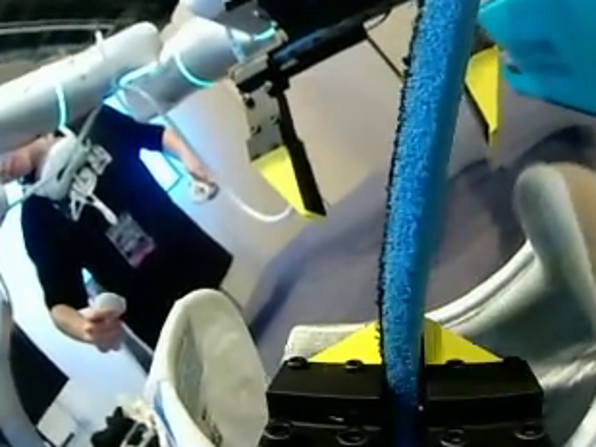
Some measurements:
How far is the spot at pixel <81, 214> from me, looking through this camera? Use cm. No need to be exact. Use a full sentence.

Looking through the camera, the spot at pixel <81, 214> is about 90 centimetres away.

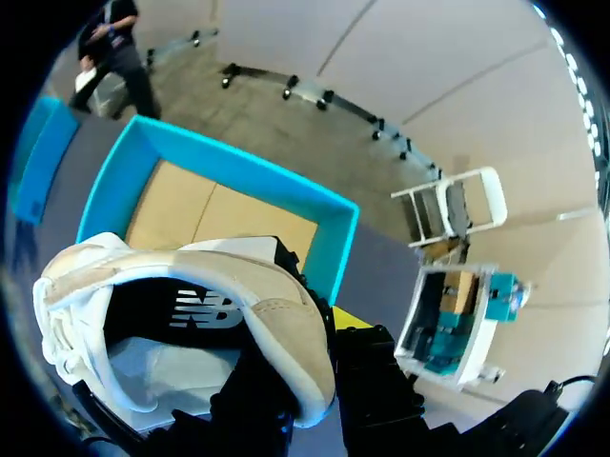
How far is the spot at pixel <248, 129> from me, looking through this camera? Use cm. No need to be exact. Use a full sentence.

Looking through the camera, the spot at pixel <248, 129> is about 114 centimetres away.

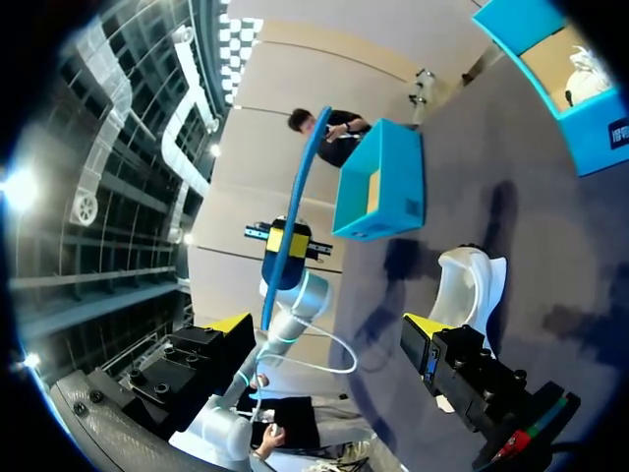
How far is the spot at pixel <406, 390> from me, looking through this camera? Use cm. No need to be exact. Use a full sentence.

Looking through the camera, the spot at pixel <406, 390> is about 39 centimetres away.

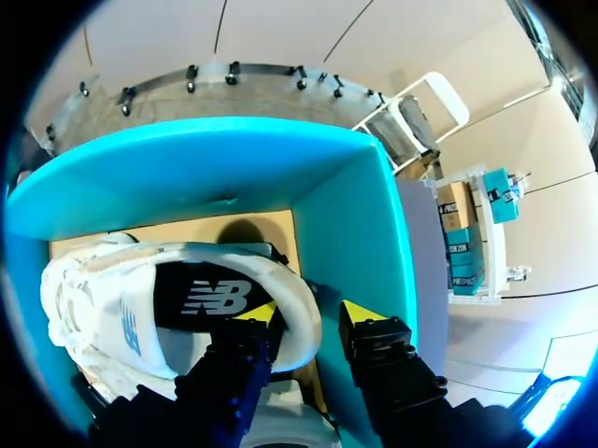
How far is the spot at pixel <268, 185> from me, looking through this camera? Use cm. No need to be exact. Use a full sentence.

Looking through the camera, the spot at pixel <268, 185> is about 13 centimetres away.

